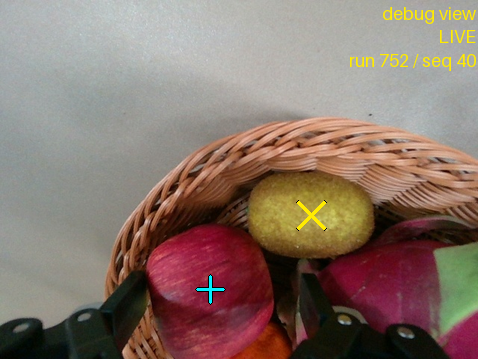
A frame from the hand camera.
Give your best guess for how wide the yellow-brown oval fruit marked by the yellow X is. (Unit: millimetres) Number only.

44

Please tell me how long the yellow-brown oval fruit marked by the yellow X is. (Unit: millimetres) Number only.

63

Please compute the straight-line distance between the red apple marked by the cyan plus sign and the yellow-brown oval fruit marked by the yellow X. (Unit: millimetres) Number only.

59

